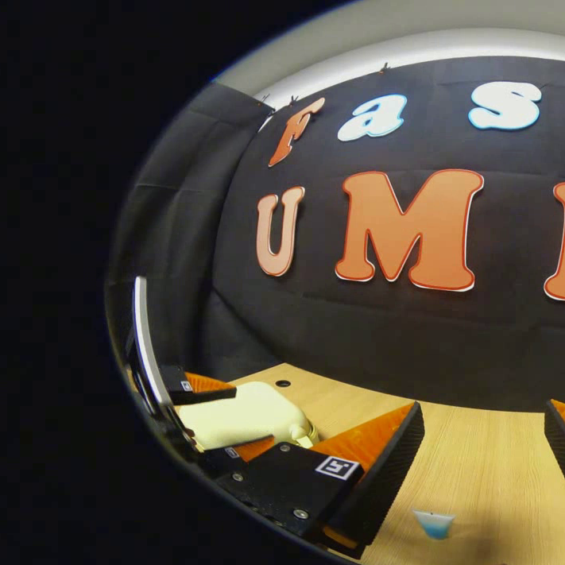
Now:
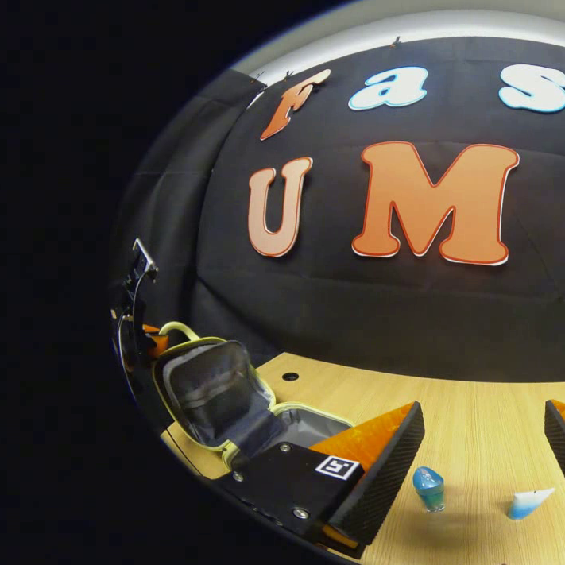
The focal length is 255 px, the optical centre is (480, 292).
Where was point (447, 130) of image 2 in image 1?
[420, 157]
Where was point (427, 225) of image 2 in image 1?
[398, 251]
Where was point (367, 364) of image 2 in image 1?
[351, 380]
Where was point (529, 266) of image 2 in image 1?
[498, 292]
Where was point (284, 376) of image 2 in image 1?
[277, 382]
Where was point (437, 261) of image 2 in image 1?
[407, 286]
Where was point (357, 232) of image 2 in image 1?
[339, 257]
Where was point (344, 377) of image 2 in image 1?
[330, 389]
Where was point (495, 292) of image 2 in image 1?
[465, 318]
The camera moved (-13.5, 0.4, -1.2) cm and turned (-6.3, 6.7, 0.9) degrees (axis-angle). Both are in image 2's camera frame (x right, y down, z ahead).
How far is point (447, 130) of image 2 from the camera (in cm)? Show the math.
In image 1: (420, 157)
Lens distortion: too large to triangulate
Estimated depth: about 46.9 cm
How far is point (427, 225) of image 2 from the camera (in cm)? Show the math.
In image 1: (398, 251)
Lens distortion: too large to triangulate
Estimated depth: about 52.2 cm
